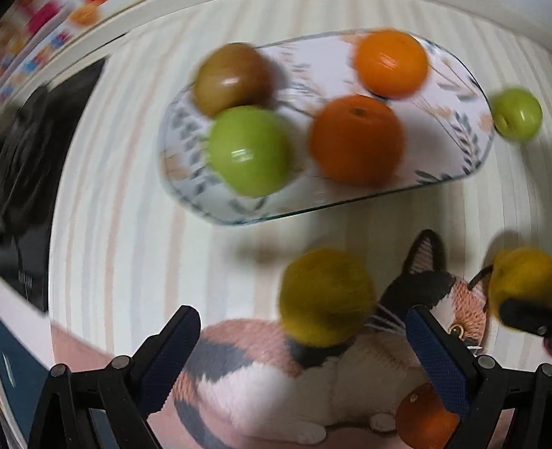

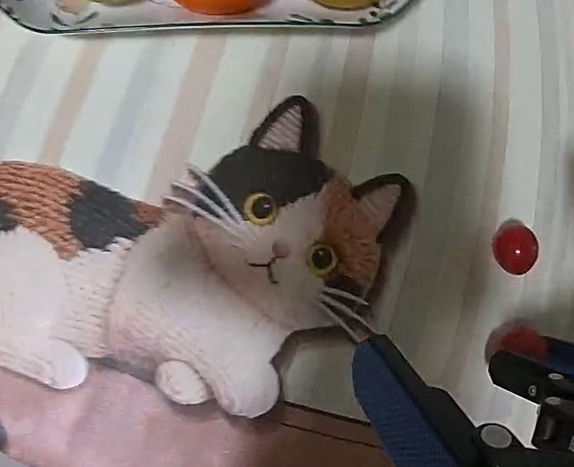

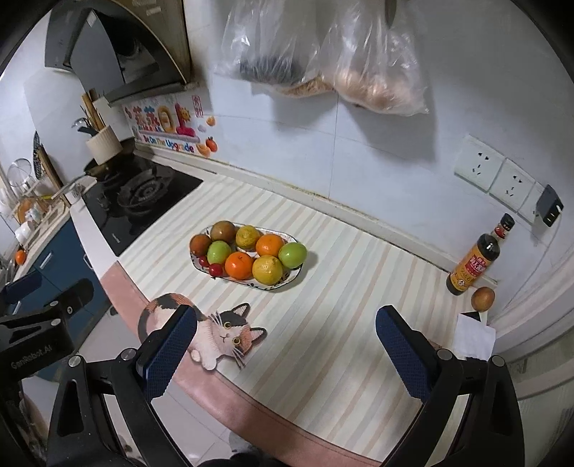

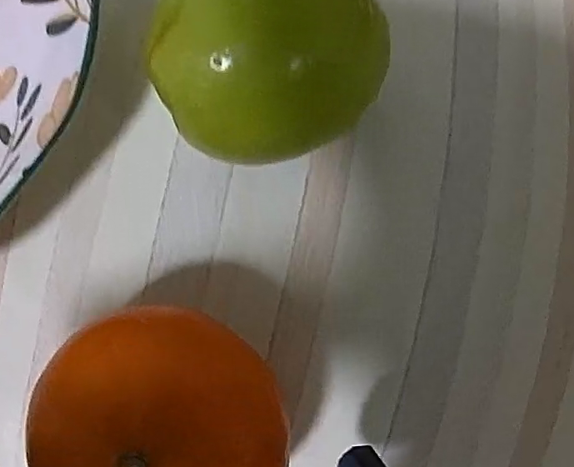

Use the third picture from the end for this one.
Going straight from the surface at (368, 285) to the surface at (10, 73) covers 233 millimeters.
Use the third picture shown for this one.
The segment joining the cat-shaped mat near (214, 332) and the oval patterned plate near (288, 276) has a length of 196 millimeters.
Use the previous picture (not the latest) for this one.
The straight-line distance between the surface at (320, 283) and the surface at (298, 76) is 424 millimeters.
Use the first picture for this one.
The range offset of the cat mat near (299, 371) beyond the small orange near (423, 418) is 62 millimeters.
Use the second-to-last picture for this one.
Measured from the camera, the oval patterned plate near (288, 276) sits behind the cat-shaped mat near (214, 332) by 62 millimeters.
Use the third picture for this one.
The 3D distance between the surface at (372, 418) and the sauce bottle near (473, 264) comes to 378 millimeters.
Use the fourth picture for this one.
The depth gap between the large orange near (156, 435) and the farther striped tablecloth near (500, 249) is 57 millimeters.
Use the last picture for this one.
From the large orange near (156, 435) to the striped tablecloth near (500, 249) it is 112 millimeters.
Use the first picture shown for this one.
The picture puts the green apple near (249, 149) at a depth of 142 millimeters.
